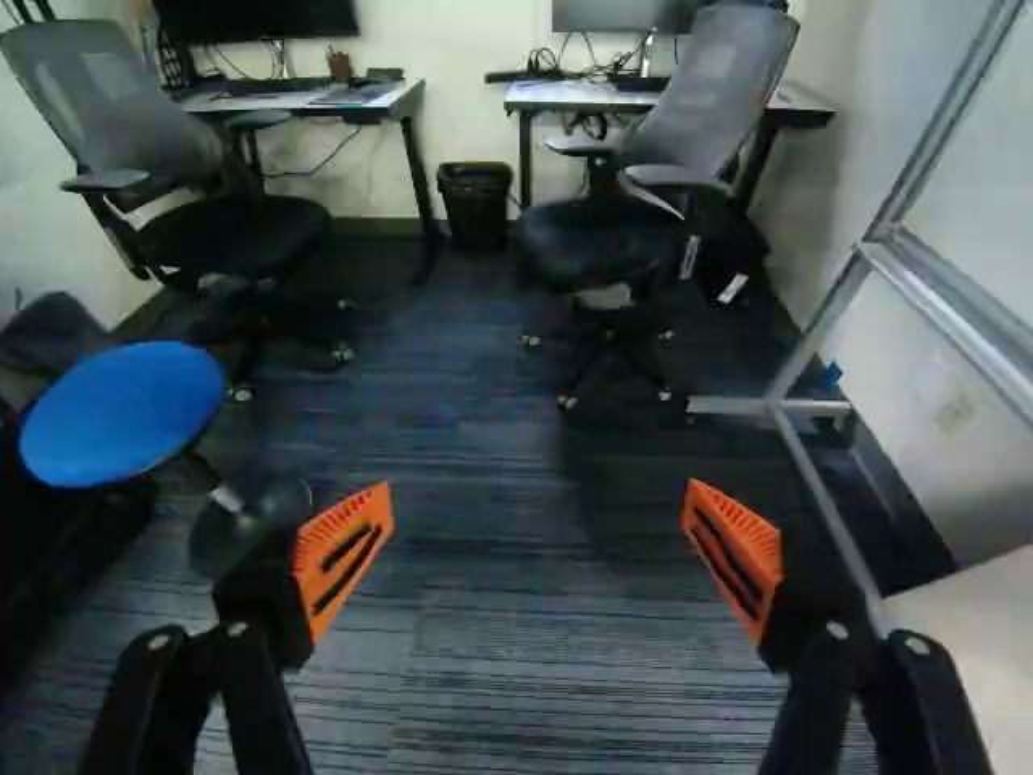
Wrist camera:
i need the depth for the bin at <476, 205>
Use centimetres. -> 195.7 centimetres.
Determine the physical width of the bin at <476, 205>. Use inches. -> 12.1 inches.
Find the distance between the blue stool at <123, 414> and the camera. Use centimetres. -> 65.8 centimetres.
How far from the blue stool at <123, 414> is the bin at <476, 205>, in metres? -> 1.712 metres.
